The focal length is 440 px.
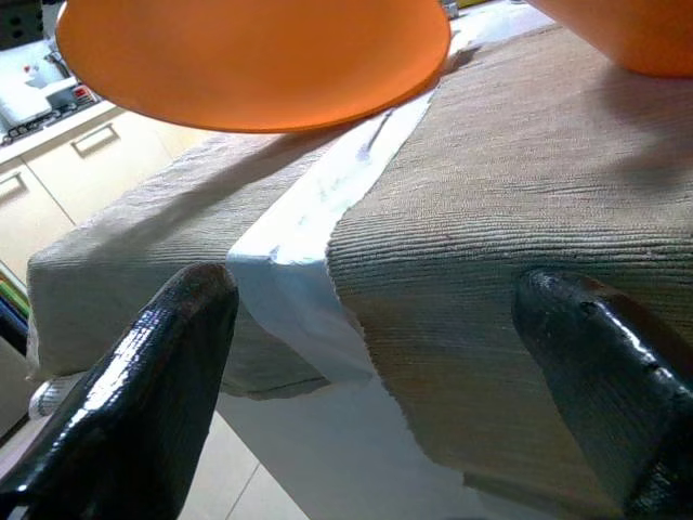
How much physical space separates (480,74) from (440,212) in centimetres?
14.2

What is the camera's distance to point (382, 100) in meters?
0.252

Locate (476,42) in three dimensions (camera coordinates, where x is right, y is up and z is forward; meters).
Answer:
(0.089, 0.141, 0.290)

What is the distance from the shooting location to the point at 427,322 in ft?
0.400

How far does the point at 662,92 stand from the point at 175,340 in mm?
156

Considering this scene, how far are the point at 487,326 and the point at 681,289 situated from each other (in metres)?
0.042

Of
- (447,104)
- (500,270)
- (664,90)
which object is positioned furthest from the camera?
(447,104)

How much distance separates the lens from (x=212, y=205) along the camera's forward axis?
216mm

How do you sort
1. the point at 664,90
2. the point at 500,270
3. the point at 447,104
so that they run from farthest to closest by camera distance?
the point at 447,104
the point at 664,90
the point at 500,270

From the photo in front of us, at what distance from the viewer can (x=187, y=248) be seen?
0.183 meters

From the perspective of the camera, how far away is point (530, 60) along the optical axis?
218 millimetres

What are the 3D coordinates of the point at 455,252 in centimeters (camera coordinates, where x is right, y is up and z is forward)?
(2.8, 0.0, 11.0)

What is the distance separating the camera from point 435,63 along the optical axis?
259 millimetres

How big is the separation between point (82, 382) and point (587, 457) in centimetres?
8.4

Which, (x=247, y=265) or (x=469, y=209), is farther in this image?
(x=247, y=265)

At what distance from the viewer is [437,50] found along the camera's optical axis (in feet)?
0.867

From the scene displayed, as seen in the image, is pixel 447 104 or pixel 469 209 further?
pixel 447 104

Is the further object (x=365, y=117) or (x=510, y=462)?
(x=365, y=117)

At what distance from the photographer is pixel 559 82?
17.6 cm

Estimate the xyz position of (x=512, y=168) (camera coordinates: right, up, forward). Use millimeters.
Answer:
(51, 26, 130)

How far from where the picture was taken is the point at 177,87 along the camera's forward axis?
0.257m

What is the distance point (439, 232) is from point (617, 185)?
0.044 meters

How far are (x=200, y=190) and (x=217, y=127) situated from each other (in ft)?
0.123
